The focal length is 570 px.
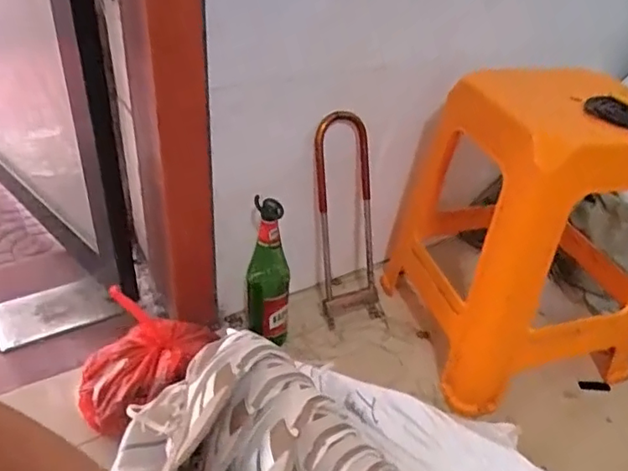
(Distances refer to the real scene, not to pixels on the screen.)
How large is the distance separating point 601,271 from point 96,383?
3.100 feet

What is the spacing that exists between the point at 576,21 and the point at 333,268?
86.2 cm

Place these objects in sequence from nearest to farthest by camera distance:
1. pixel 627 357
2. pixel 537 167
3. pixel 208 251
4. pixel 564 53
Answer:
1. pixel 537 167
2. pixel 627 357
3. pixel 208 251
4. pixel 564 53

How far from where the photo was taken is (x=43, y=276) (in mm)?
1075

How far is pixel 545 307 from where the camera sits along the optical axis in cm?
120.6

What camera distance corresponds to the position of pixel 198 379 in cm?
66.1

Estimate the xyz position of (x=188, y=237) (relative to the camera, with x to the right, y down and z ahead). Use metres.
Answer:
(-0.265, 0.004, 1.216)

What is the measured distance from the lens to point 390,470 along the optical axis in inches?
23.19

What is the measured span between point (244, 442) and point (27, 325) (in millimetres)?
561

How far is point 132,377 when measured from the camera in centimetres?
80.3

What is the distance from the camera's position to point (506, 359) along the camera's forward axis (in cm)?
89.3

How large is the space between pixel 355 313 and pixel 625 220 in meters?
0.560

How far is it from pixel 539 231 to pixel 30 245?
3.160 ft

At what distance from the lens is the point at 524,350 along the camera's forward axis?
2.909 feet

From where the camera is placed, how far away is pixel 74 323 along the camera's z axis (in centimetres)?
96.1

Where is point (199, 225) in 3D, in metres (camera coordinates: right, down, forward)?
(-0.237, -0.020, 1.189)

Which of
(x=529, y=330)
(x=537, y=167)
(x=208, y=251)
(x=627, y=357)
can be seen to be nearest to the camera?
(x=537, y=167)

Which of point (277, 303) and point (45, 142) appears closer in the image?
point (277, 303)

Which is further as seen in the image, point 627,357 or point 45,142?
point 45,142

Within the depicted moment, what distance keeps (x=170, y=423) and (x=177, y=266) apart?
2.082 feet

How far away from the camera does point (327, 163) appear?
40.12 inches

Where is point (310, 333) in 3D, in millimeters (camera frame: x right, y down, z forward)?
(-5, 177, 1018)

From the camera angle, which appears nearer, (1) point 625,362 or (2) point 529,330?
(2) point 529,330
